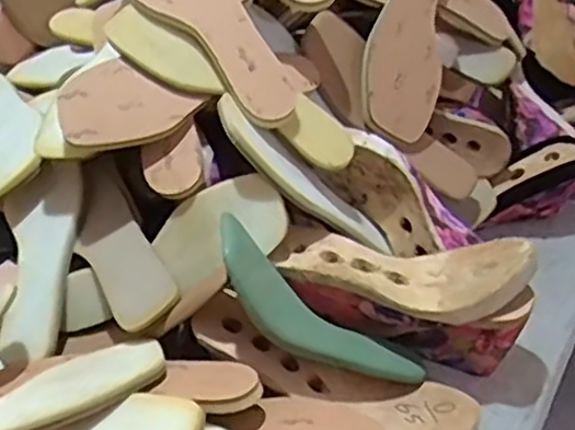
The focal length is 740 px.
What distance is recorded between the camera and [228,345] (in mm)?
597

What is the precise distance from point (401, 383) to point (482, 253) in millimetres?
135

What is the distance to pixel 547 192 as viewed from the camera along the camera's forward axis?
80.5cm

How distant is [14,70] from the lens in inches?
34.06

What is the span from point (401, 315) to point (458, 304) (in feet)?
0.159

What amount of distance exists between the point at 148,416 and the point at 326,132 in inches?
11.73

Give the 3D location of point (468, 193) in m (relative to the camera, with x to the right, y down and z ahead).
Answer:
(0.199, -0.024, 0.810)

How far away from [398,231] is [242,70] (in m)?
0.220

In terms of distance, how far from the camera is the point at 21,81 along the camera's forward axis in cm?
85.0

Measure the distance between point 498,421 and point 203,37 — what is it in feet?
1.393

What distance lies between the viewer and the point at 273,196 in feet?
2.073

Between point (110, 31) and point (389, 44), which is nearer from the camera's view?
point (110, 31)

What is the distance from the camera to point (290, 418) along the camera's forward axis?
56.2 cm

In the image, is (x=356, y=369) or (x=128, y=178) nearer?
(x=356, y=369)

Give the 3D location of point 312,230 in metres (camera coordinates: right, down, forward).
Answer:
(0.023, 0.014, 0.679)

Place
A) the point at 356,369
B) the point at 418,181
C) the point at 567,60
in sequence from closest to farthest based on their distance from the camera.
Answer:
the point at 356,369 → the point at 418,181 → the point at 567,60

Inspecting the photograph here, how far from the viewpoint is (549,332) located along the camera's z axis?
0.713 metres

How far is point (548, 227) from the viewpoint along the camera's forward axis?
825 millimetres

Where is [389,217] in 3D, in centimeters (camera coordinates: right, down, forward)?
(10.1, 0.2, 73.0)

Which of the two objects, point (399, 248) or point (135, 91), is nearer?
point (135, 91)

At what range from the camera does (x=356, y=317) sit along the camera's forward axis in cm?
64.9

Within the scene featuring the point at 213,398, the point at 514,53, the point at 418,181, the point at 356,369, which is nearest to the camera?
the point at 213,398

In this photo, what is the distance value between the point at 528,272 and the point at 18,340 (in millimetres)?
439
